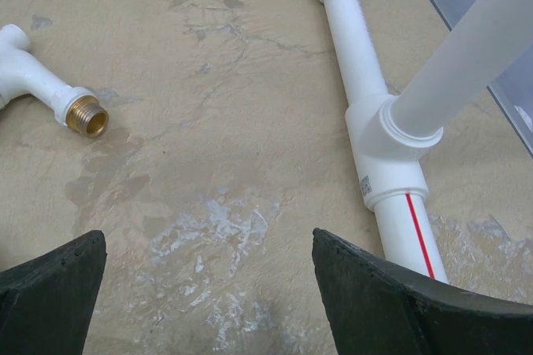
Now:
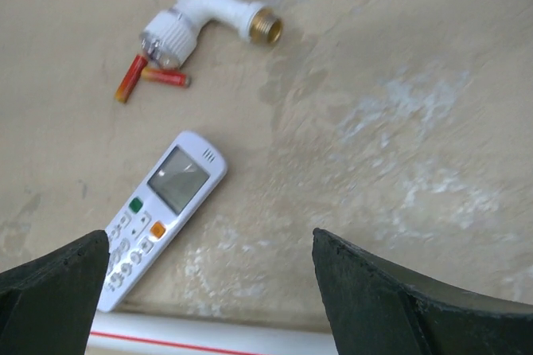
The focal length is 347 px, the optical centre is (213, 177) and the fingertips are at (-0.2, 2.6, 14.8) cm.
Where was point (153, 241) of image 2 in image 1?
out of view
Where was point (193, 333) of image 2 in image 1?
out of view
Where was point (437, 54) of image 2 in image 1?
[254, 181]
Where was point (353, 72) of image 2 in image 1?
[175, 184]
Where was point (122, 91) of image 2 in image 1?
out of view
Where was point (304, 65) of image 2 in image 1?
[124, 167]
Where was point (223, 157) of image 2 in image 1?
out of view
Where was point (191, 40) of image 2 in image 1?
out of view
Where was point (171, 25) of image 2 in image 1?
out of view
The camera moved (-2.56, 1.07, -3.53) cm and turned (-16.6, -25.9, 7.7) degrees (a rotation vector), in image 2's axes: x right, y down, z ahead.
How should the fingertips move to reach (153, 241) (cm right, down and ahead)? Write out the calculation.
In image 1: out of view, so can't triangulate
Depth ≈ 23.8 cm
Right of the camera = (x − centre x) × depth ÷ focal length = (153 − 213) × 23.8 ÷ 347 = -4.1 cm
Down from the camera = (y − centre y) × depth ÷ focal length = (241 − 177) × 23.8 ÷ 347 = 4.4 cm
Offset = (right, down, depth) − fingertips = (-4.1, 4.4, 23.8) − (-0.2, 2.6, 14.8) = (-3.9, 1.8, 9.0) cm
Is that point where the fingertips would close? no
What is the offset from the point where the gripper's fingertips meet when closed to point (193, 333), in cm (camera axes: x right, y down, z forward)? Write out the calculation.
In image 1: out of view, so can't triangulate
Depth ≈ 21.3 cm
Right of the camera = (x − centre x) × depth ÷ focal length = (193 − 213) × 21.3 ÷ 347 = -1.2 cm
Down from the camera = (y − centre y) × depth ÷ focal length = (333 − 177) × 21.3 ÷ 347 = 9.6 cm
Offset = (right, down, depth) − fingertips = (-1.2, 9.6, 21.3) − (-0.2, 2.6, 14.8) = (-1.0, 7.0, 6.5) cm
Is that point where the fingertips would close? no
